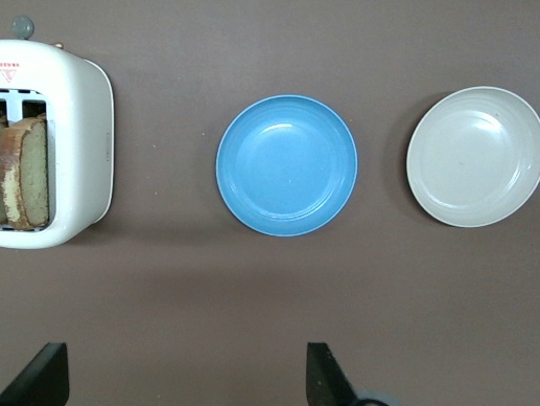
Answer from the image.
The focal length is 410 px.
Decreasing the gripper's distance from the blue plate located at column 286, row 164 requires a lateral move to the right.
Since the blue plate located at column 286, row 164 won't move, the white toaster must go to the right in the image to meet it.
